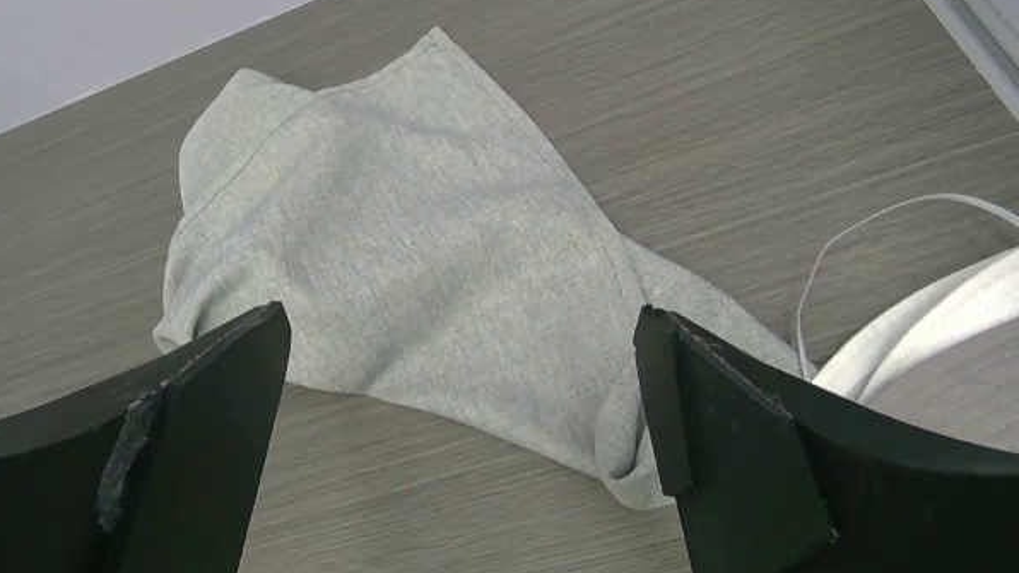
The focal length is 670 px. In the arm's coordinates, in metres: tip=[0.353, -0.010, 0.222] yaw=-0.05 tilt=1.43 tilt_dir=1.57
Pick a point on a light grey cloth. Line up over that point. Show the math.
Light grey cloth: pixel (450, 277)
Where the gripper would land: (614, 501)
Gap right in the picture ≈ -0.079 m
Gap up in the picture ≈ 0.127 m
Picture right, in the arm's axes = (cos(yaw), sin(yaw)) = (cos(-0.05), sin(-0.05)) = (0.999, -0.050)
Picture up, in the arm's axes = (-sin(yaw), cos(yaw)) = (0.050, 0.999)
Move = gap right × picture right + gap up × picture up = -0.079 × (0.999, -0.050) + 0.127 × (0.050, 0.999) = (-0.073, 0.131) m
Goal = tip + move = (0.353, -0.010) + (-0.073, 0.131) = (0.280, 0.121) m
Distance to move = √((-0.073)² + 0.131²) = 0.150 m
Already lined up (within 0.02 m)? 0.150 ≥ 0.02, so no
